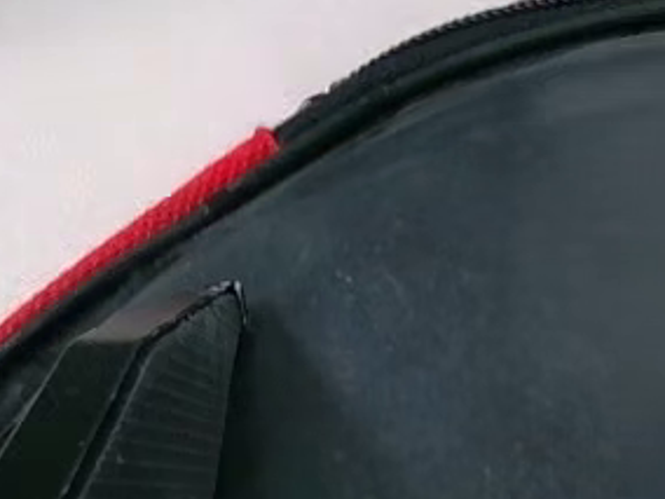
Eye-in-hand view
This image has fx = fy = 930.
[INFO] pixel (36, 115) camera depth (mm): 147
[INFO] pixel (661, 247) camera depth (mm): 105
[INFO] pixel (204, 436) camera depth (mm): 90
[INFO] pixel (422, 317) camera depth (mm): 104
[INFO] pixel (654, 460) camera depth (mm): 94
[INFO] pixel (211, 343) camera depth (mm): 95
